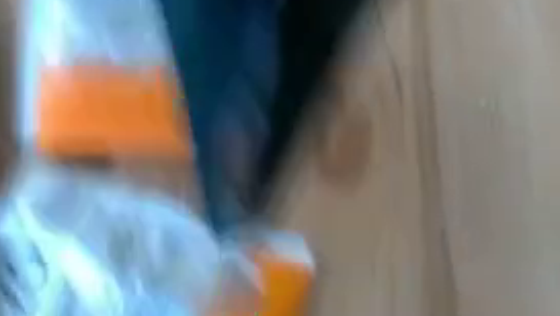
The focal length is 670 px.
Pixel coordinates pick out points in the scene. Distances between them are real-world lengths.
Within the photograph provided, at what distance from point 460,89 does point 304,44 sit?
0.113m

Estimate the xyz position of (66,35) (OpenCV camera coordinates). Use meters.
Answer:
(-0.058, -0.033, 0.191)

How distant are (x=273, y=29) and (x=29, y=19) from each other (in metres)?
0.110

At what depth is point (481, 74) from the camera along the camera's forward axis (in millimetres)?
211

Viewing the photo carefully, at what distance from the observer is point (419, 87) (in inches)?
8.11

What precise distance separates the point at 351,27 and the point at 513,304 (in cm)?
11.6

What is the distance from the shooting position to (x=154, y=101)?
0.618 ft

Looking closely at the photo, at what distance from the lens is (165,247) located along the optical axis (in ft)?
0.568

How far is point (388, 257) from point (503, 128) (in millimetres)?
58

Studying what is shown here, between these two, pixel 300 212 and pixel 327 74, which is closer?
pixel 327 74

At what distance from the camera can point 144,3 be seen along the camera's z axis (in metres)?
0.199

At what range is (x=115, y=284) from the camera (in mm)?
167

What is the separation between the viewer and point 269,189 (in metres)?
0.118

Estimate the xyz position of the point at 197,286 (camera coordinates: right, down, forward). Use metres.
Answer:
(-0.021, 0.033, 0.170)

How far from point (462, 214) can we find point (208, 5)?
4.58 inches

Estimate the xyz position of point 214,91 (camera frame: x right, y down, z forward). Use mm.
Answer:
(-10, -10, 111)

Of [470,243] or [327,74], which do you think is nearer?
[327,74]

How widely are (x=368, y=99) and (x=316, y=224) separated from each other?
0.043 metres

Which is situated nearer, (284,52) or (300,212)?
(284,52)

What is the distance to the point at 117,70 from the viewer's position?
19.0 centimetres

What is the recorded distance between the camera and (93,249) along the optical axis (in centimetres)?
17.0
